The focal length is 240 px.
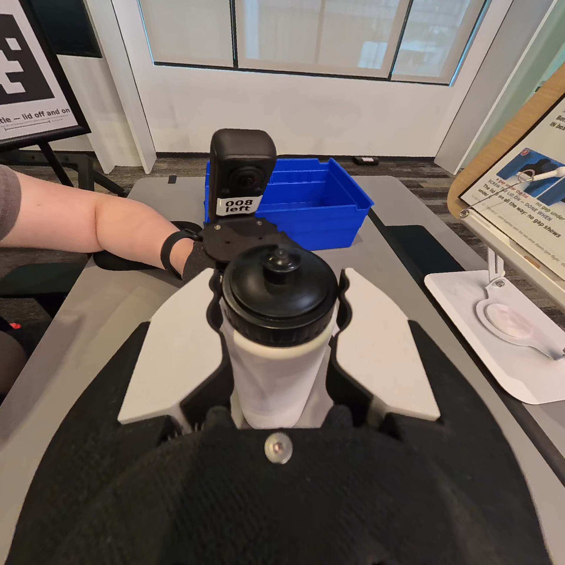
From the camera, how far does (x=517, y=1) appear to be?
2.079 metres

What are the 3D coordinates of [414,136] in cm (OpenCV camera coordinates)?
(157.3, -174.2, 282.6)

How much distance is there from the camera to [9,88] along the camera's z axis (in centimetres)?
57.2

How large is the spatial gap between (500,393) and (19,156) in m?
2.069

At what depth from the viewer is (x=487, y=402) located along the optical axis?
292 mm

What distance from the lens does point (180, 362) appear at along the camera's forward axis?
2.90 inches

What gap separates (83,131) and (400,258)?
96.8 cm

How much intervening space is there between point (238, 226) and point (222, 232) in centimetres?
1.7

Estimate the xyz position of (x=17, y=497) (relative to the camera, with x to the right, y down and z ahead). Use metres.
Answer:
(-0.236, 0.192, 0.212)

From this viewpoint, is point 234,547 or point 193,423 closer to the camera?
point 234,547

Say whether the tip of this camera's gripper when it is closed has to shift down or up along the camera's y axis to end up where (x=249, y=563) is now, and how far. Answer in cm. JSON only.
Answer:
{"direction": "down", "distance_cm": 5.0}

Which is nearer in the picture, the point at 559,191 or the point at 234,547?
the point at 234,547

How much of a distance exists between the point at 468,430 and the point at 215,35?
2.966 meters

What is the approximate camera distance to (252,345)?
0.124 meters

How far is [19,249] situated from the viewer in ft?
4.864

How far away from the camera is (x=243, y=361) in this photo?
0.455 ft

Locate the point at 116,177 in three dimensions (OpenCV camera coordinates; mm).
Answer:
(-1531, -969, 2189)

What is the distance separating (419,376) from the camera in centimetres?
7.0

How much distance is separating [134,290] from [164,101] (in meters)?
2.675

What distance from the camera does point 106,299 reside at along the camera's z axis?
14.31 inches

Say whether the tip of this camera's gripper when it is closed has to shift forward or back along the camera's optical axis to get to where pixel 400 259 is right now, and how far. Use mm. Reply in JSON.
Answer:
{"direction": "forward", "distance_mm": 328}

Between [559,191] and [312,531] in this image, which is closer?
[312,531]

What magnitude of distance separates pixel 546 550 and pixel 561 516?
333mm

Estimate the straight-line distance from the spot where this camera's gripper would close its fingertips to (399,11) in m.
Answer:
3.271

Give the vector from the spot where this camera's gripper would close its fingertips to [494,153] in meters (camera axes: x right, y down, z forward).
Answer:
(0.290, -0.169, 0.178)

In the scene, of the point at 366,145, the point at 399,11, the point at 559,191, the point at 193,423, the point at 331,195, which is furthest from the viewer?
the point at 366,145

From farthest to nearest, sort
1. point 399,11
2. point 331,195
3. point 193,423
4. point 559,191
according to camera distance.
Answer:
point 399,11 > point 331,195 > point 559,191 > point 193,423
